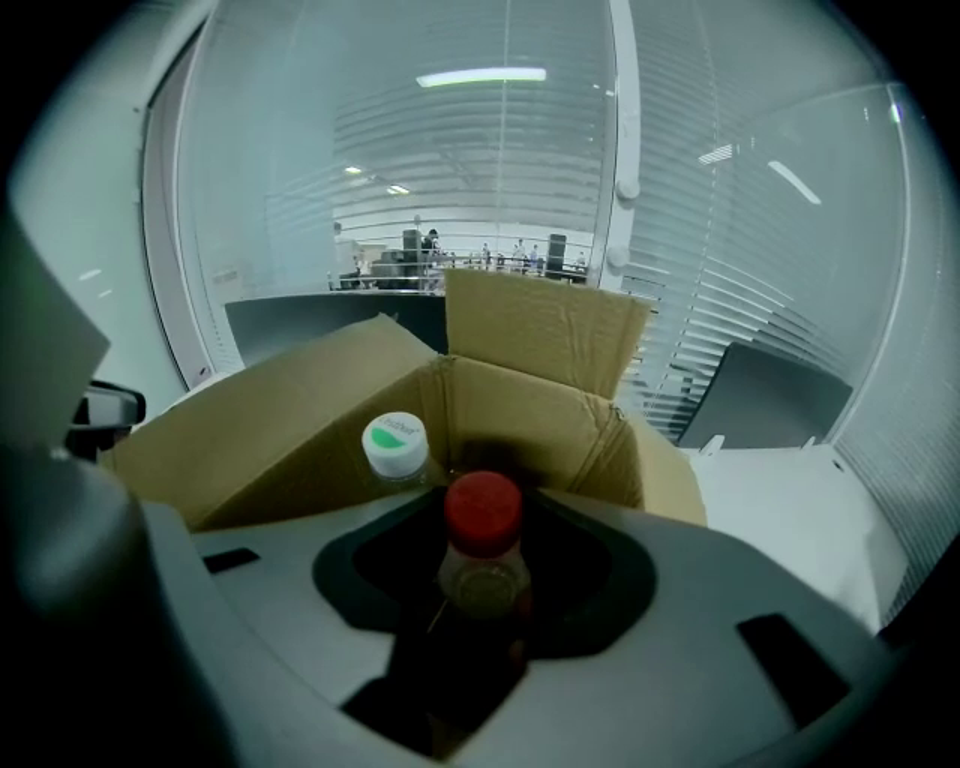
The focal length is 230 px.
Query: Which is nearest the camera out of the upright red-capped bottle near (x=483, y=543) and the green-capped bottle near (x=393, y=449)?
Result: the upright red-capped bottle
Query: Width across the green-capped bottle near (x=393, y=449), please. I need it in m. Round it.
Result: 0.03m
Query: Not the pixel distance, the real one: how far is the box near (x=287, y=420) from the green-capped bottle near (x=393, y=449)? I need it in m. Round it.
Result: 0.09m
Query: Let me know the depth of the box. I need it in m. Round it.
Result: 0.13m
